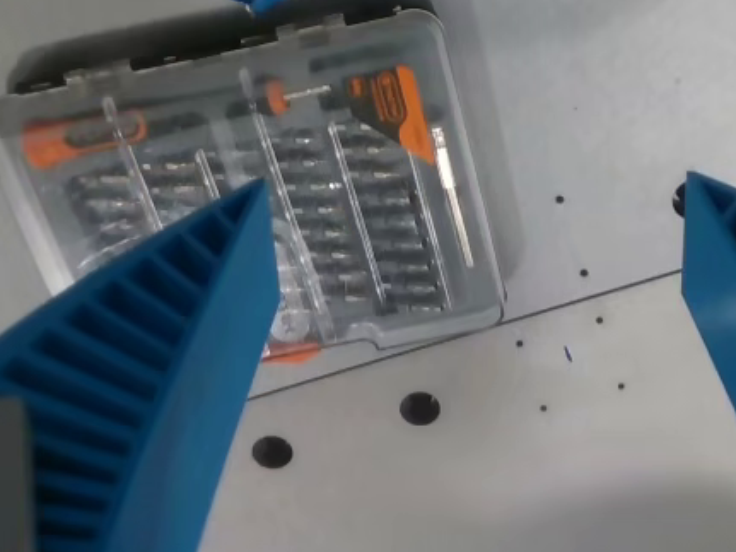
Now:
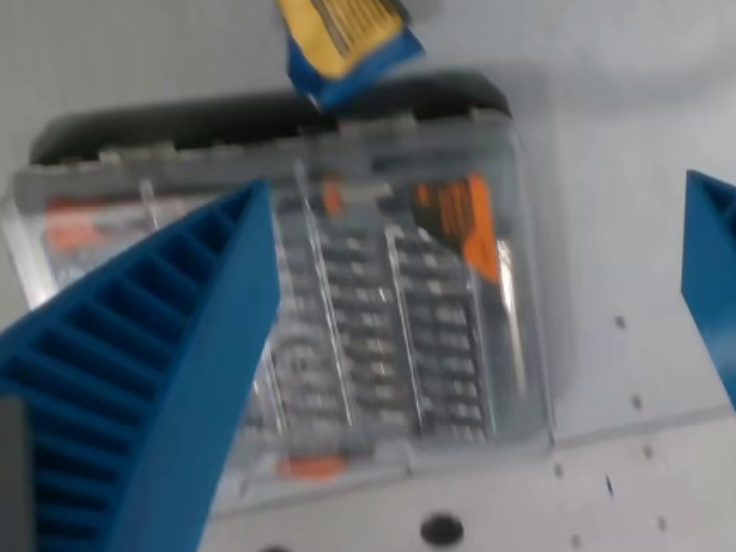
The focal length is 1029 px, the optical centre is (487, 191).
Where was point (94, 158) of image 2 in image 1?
[61, 82]
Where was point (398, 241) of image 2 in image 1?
[341, 134]
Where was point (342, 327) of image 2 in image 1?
[300, 218]
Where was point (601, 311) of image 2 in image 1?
[541, 190]
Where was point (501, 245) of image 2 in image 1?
[435, 130]
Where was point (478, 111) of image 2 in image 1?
[403, 10]
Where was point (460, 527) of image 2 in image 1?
[436, 403]
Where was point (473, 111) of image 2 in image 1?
[398, 10]
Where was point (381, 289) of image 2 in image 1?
[331, 181]
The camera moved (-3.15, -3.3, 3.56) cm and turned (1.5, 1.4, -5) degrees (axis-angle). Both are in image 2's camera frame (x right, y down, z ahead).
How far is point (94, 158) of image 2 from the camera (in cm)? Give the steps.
Same point in image 1: (61, 82)
Lens distortion: small
With the camera's turn undone = (61, 82) rotated by (-1.5, -1.4, 5) degrees = (43, 70)
Shift in y = 70 - 158 = -88 px
Pixels from centre = 70 - 191 = -121 px
Depth = (focal length * move down - pixels from centre * move ahead) / shift = (1029 * (-3.3) - (-121) * 3.56) / (-88) = (-3395.7 - (-430.76)) / (-88) = -2964.94 / (-88) = 33.7 cm
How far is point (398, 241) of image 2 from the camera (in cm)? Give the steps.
Same point in image 1: (341, 134)
Lens distortion: small
With the camera's turn undone = (341, 134) rotated by (-1.5, -1.4, 5) degrees = (320, 147)
Shift in y = 147 - 241 = -94 px
Pixels from centre = 147 - 191 = -44 px
Depth = (focal length * move down - pixels from centre * move ahead) / shift = (1029 * (-3.3) - (-44) * 3.56) / (-94) = (-3395.7 - (-156.64)) / (-94) = -3239.06 / (-94) = 34.5 cm
